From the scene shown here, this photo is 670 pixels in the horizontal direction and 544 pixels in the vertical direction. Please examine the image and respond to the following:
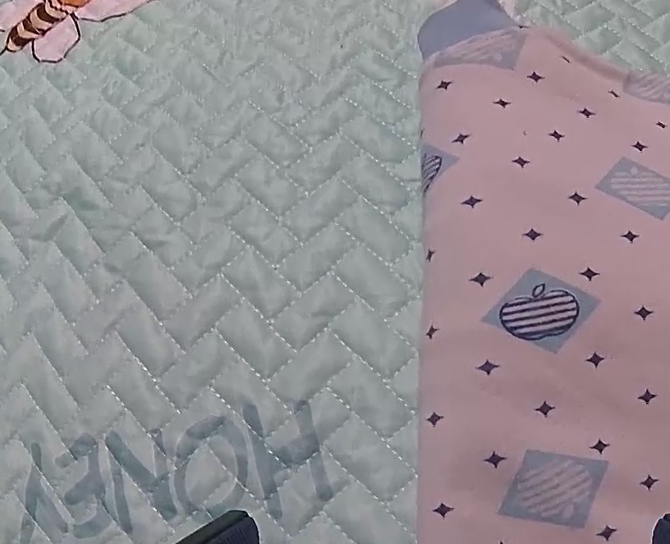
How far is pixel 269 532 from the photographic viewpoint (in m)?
0.194

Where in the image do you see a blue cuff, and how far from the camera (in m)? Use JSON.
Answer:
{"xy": [465, 22], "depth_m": 0.231}

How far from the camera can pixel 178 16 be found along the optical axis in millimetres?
315

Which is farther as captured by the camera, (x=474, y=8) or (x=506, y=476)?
(x=474, y=8)

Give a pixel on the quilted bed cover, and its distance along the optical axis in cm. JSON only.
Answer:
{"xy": [161, 201], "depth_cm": 25.7}

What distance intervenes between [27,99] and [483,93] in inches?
9.63

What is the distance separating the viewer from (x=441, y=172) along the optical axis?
8.27 inches

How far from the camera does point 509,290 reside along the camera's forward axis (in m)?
0.184

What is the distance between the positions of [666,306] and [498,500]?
84 mm

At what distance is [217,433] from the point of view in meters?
0.211

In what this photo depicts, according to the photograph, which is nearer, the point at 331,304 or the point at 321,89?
the point at 331,304

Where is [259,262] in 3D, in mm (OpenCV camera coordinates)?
(-29, -4, 238)

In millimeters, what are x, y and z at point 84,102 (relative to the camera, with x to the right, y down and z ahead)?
(-132, -91, 294)

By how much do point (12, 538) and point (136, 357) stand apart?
9.0 centimetres

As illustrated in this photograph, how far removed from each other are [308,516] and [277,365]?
5.5 centimetres

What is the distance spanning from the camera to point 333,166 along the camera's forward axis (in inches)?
9.97

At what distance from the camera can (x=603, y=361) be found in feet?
0.581

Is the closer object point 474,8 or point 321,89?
point 474,8

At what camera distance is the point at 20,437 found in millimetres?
220

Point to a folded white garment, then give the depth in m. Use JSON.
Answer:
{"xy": [637, 332], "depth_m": 0.178}
